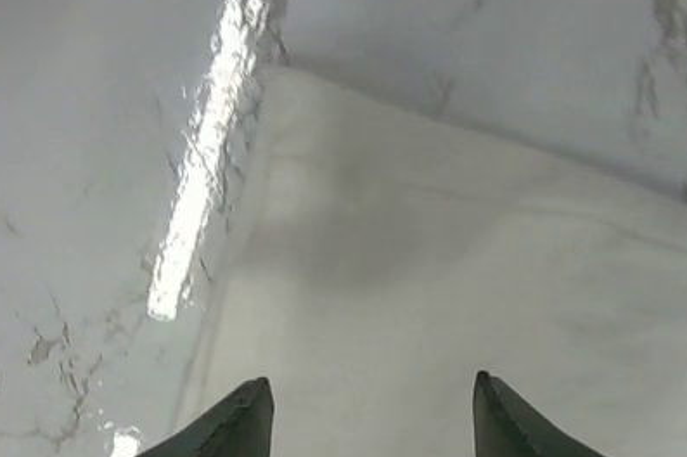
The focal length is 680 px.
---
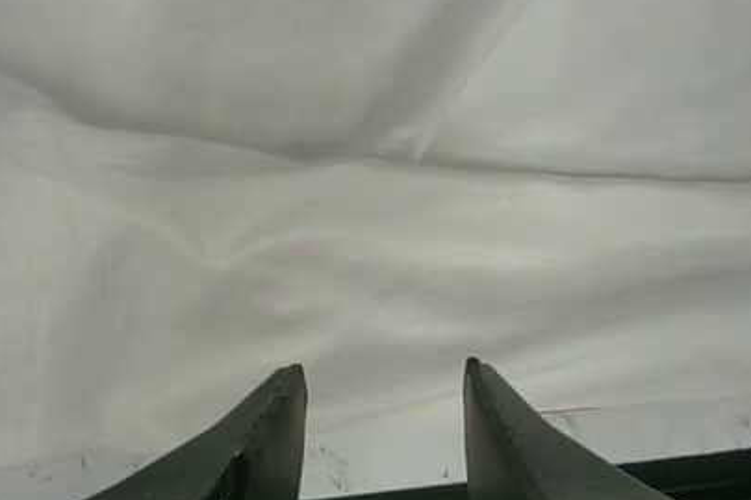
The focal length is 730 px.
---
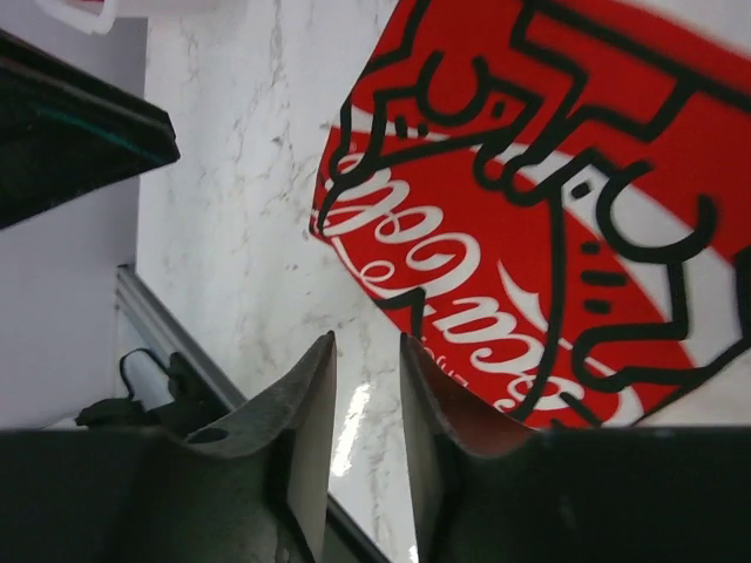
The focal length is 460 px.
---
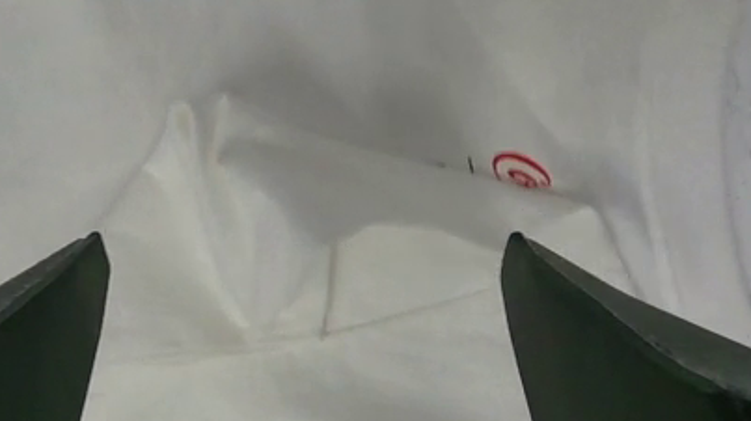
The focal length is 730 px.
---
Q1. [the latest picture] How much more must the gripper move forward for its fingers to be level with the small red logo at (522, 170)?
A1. 3.5 inches

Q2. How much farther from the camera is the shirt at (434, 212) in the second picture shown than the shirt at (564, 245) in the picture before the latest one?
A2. 3.0 inches

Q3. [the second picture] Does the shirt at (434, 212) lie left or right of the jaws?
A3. right

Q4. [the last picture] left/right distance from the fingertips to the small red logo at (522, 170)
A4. 3.2 inches to the right

